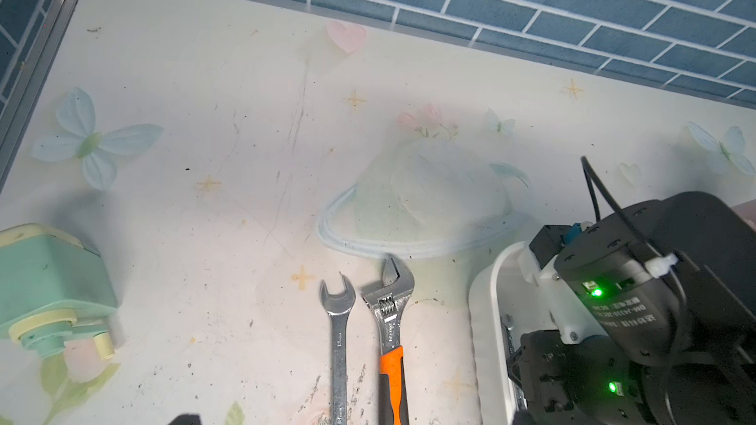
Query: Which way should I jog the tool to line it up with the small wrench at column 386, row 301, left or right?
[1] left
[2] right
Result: 2
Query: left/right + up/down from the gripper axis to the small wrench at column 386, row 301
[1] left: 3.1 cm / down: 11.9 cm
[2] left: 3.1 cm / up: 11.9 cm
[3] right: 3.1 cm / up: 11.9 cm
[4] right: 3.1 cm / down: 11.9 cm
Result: 4
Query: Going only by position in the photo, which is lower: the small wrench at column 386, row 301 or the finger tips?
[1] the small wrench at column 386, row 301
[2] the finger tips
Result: 2
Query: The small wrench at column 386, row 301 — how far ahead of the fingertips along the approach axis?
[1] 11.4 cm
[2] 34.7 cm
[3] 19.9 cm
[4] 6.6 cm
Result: 3
